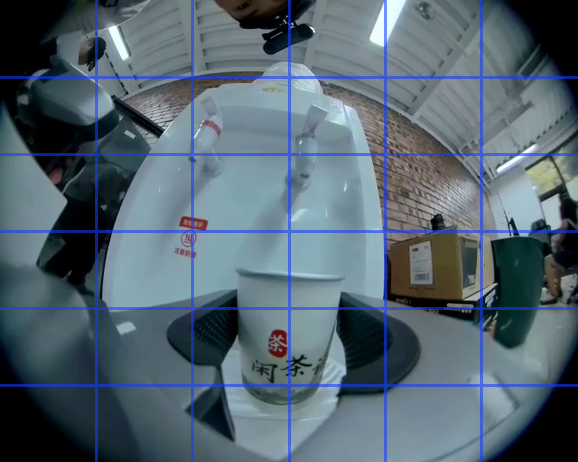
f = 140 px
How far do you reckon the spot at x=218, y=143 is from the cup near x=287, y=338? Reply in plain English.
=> roughly 219 millimetres
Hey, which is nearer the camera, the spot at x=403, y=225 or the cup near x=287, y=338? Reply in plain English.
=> The cup near x=287, y=338 sits closer.
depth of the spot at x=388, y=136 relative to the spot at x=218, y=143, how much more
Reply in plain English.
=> The spot at x=388, y=136 is farther by 708 millimetres.
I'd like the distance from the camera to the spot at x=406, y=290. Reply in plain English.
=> Approximately 414 millimetres.
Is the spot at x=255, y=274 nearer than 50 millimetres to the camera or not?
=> No
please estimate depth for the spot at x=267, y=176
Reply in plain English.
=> Close to 155 millimetres.
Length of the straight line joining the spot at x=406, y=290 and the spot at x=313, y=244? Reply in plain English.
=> Just about 560 millimetres.
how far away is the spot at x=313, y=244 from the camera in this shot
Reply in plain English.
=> I'd say 146 millimetres.
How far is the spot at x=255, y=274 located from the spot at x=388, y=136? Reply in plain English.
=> That's roughly 1408 millimetres.
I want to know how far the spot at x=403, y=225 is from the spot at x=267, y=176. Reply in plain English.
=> Looks like 818 millimetres.
